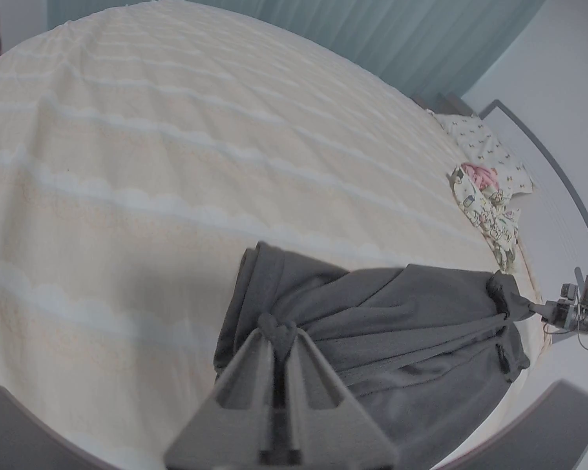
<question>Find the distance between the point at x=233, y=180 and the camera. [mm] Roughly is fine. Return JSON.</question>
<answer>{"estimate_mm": 154}</answer>
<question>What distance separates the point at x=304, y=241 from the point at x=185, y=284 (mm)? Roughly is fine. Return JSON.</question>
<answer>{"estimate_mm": 90}</answer>
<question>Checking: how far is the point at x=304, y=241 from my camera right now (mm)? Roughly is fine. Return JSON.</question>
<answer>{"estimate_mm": 158}</answer>
